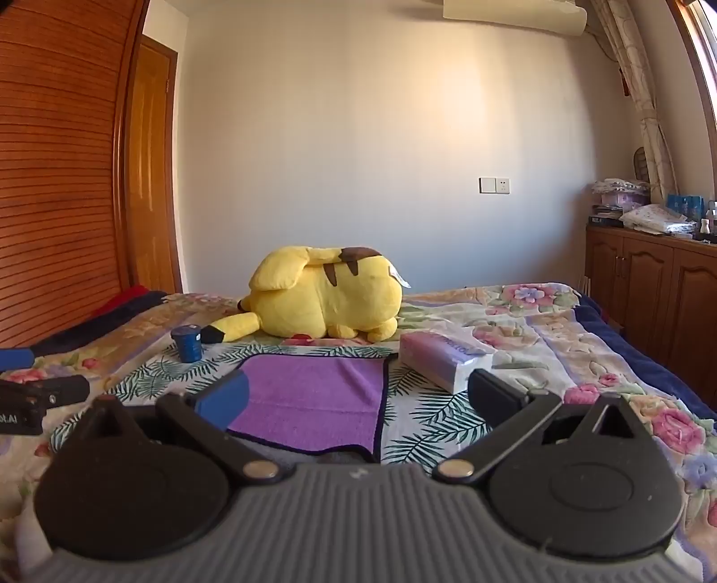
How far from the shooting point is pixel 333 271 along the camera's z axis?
796 millimetres

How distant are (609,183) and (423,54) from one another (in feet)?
3.971

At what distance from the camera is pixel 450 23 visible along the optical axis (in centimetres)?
138.1

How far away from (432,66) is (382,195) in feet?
2.656

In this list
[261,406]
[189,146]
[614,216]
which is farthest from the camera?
[189,146]

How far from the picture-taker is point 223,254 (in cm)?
190.1

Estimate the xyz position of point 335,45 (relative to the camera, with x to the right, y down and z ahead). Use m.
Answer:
(-0.139, -1.417, 1.509)

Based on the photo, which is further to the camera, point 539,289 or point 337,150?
point 337,150

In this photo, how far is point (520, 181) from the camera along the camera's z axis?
5.133 ft

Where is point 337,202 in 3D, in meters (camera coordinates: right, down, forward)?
(-0.120, -0.488, 1.736)

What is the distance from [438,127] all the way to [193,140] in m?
1.477

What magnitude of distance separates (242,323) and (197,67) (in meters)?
1.961

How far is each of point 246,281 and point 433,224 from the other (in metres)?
1.130

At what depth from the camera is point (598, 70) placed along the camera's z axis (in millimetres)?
1274

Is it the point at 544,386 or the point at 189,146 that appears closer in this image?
the point at 544,386

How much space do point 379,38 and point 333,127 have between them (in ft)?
2.027

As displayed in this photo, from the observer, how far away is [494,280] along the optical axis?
5.619 ft

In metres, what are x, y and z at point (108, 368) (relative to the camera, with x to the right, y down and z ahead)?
(-0.550, 0.163, 0.560)

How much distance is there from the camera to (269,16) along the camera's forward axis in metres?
1.484

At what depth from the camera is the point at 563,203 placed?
1543mm

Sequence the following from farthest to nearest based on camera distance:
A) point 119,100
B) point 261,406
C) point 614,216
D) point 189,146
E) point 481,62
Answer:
point 189,146
point 481,62
point 614,216
point 119,100
point 261,406

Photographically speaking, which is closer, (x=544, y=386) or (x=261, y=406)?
(x=261, y=406)

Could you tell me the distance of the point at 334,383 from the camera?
0.527 m
